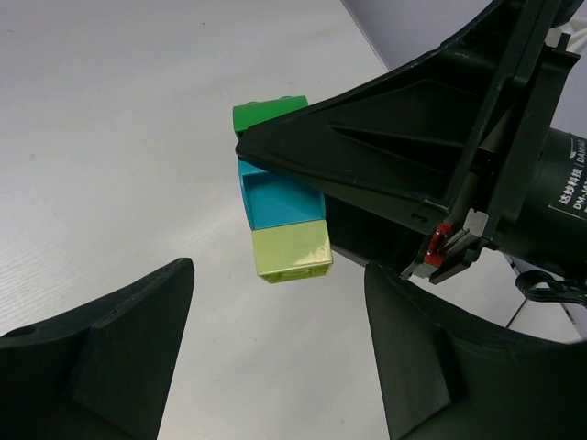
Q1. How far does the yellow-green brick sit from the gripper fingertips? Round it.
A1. 1 cm.

